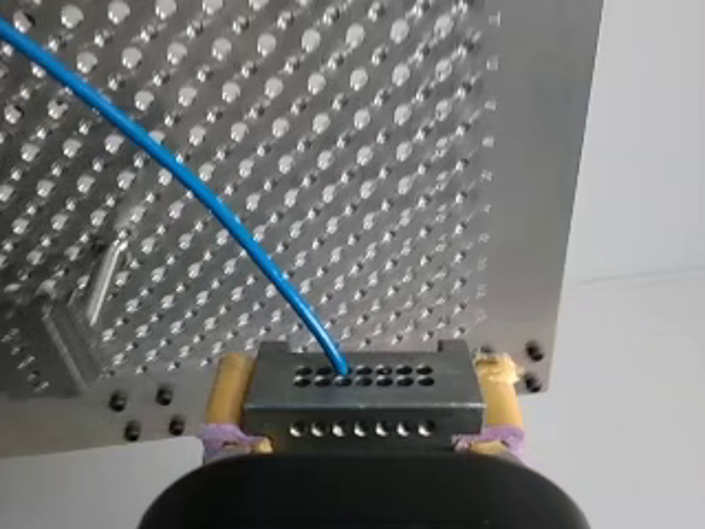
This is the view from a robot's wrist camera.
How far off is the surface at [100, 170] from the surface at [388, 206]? 149 millimetres
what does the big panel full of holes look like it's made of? it looks like metal, with a shiny grey surface.
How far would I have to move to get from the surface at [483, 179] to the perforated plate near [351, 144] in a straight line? 73 millimetres
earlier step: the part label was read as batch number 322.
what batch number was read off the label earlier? batch number 322
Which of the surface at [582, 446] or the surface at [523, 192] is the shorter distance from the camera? The surface at [523, 192]
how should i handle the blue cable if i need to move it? hold it gently near the end by the block and avoid bending it sharply or yanking it.
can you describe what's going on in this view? a blue cable runs down from the upper left to a dark block with rows of holes, which sits between yellowish pieces near the bottom. behind it is a large grey metal panel covered in holes, with a plain pale surface off to the right.
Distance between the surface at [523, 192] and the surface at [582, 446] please 385 millimetres
